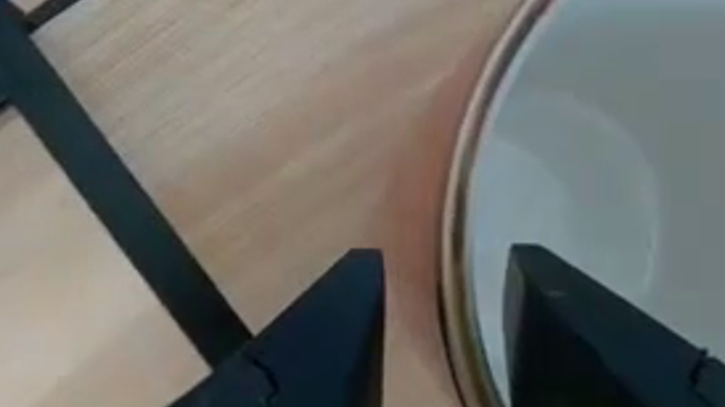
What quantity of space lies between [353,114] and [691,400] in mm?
154

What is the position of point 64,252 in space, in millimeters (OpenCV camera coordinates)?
(-119, 19, 345)

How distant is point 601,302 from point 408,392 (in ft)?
0.432

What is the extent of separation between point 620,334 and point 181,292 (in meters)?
0.123

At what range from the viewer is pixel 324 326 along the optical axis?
8.2 cm

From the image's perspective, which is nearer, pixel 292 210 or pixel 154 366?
pixel 292 210

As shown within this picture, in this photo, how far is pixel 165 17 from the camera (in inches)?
8.29

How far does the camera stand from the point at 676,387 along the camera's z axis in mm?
69

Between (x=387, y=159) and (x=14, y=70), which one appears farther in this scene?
(x=387, y=159)

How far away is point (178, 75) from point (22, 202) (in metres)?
0.164

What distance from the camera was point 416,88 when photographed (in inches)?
8.49

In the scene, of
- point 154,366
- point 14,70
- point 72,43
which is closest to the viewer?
point 14,70

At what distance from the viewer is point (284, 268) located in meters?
0.211

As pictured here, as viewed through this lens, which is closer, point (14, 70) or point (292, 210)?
point (14, 70)

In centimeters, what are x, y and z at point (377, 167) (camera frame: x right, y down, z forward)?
(0.4, -0.9, 21.4)

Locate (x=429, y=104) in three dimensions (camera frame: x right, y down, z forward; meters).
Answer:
(0.017, -0.025, 0.216)

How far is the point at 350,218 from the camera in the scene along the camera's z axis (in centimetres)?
21.3

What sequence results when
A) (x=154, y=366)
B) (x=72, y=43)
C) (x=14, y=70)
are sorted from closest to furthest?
(x=14, y=70) < (x=72, y=43) < (x=154, y=366)

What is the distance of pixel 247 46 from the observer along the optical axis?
21.2 cm

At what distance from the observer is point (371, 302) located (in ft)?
0.287

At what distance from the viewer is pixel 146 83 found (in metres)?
0.209

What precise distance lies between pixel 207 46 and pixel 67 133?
4.4 centimetres

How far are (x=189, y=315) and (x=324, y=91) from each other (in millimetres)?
65
